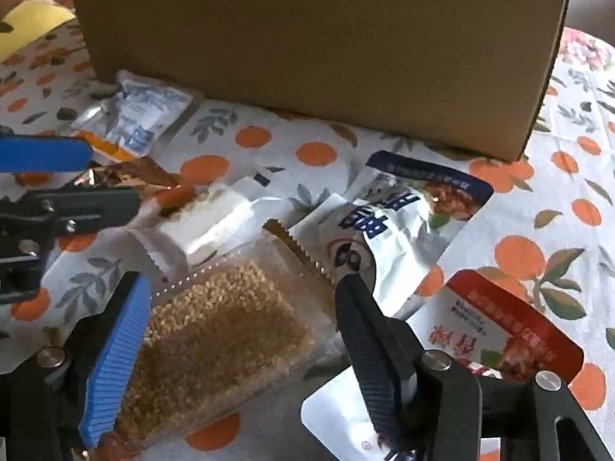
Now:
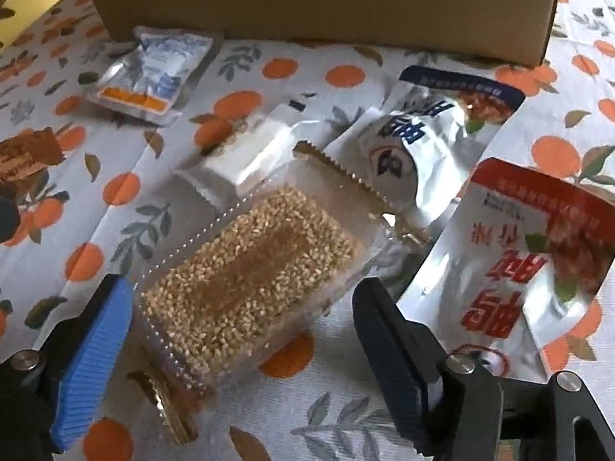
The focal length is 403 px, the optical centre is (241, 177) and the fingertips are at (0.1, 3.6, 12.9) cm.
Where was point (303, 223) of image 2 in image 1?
[256, 305]
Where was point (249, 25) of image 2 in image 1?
[230, 87]
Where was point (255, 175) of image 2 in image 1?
[207, 247]
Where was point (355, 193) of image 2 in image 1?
[313, 282]
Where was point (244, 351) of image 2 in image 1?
[174, 419]
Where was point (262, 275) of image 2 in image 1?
[204, 350]
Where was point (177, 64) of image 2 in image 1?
[153, 118]
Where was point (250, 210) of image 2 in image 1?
[207, 281]
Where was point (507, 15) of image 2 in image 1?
[491, 108]
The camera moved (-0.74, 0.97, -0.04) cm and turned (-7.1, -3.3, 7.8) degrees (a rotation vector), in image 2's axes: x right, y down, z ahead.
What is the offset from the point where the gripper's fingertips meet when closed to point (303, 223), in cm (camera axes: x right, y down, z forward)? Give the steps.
Match in image 1: (256, 305)
Lens distortion: too large to triangulate
Estimated depth: about 13.3 cm
Right of the camera = (x - centre x) * depth / focal length = (303 - 241) * 13.3 / 403 = 2.0 cm
Down from the camera = (y - centre y) * depth / focal length = (223 - 177) * 13.3 / 403 = 1.5 cm
From the fingertips = (right, down, depth) - fingertips = (2.0, 1.5, 13.3) - (0.1, 3.6, 12.9) = (1.9, -2.1, 0.4) cm
Between the fingers? no
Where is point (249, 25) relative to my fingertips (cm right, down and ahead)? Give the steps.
Match in image 1: (230, 87)
Lens distortion: small
With the camera's turn undone = (230, 87) rotated by (7.1, 3.3, -7.8) degrees = (237, 34)
Shift in x = 237 - 249 = -12 px
Pixels from centre = 237 - 241 = -4 px
Depth = (focal length * move right - pixels from centre * move ahead) / shift = (403 * (-0.74) - (-4) * (-0.04)) / (-12) = (-298.22 - 0.16) / (-12) = -298.38 / (-12) = 24.9 cm
Right of the camera: about 0.5 cm
Down from the camera: about -9.9 cm
From the fingertips = (right, down, depth) - fingertips = (0.5, -9.9, 24.9) - (0.1, 3.6, 12.9) = (0.4, -13.5, 12.0) cm
Between the fingers? no
